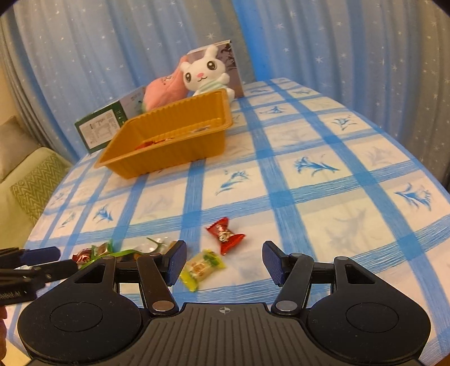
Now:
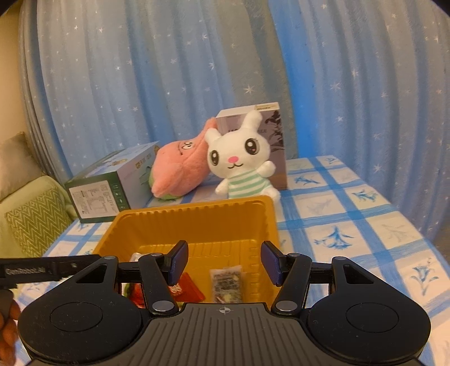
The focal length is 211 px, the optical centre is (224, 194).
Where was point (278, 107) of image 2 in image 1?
[229, 41]
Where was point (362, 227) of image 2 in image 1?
[295, 104]
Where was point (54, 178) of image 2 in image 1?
[49, 147]
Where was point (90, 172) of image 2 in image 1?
[96, 110]
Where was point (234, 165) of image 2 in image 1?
[201, 78]
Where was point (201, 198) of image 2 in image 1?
hidden
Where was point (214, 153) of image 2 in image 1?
[187, 74]
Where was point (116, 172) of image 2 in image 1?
[118, 101]
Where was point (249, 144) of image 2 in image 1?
[210, 64]
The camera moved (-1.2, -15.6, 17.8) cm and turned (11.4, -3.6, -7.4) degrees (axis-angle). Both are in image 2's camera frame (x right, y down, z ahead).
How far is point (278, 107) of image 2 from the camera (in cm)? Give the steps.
Same point in image 1: (229, 41)
Lens distortion: too large to triangulate
Depth ≈ 39.9 cm
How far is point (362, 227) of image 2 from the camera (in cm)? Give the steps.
Same point in image 1: (295, 104)
Lens distortion: too large to triangulate
Depth ≈ 30.2 cm
